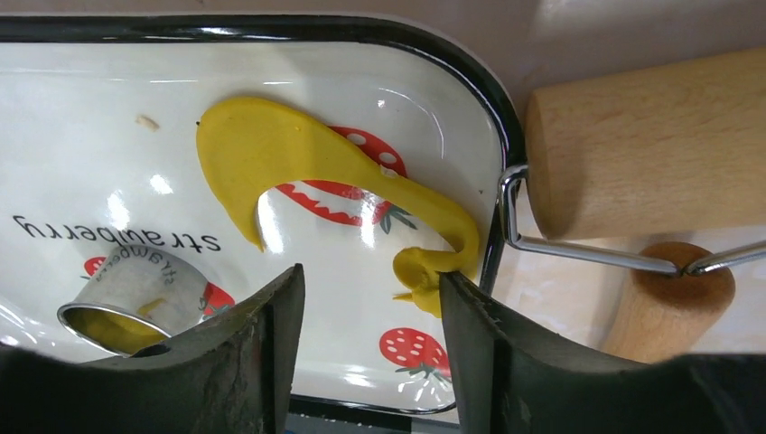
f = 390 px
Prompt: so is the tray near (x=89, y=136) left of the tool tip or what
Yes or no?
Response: yes

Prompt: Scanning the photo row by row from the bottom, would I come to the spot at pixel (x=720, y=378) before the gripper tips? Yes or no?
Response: Yes.

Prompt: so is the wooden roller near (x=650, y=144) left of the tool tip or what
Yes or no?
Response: no

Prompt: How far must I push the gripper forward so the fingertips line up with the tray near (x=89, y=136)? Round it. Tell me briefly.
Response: 0.04 m in the pointing direction.

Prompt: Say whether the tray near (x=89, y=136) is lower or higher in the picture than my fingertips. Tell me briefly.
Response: In the picture, the tray near (x=89, y=136) appears higher than the fingertips.

